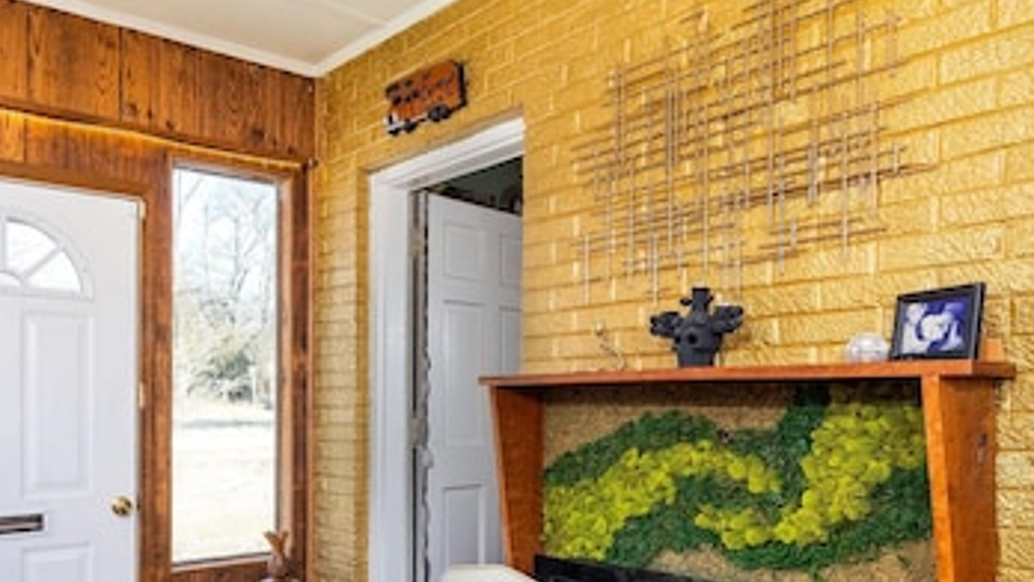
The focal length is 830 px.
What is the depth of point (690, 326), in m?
2.008
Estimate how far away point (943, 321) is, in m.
1.631
